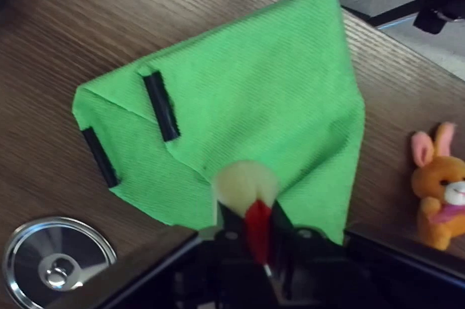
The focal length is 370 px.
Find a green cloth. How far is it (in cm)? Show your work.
Location: (259, 75)
Edges: (75, 96), (363, 123)
Span in the image = √((363 - 75)² + (123 - 96)²) = 289 px
Actual span ≈ 21.1 cm
Distance = focal length × actual span / span in the image = 370 × 21.1 / 289 = 27.0 cm
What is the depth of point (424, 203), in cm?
27.4
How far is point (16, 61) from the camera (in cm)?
27.0
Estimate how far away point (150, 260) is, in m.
0.108
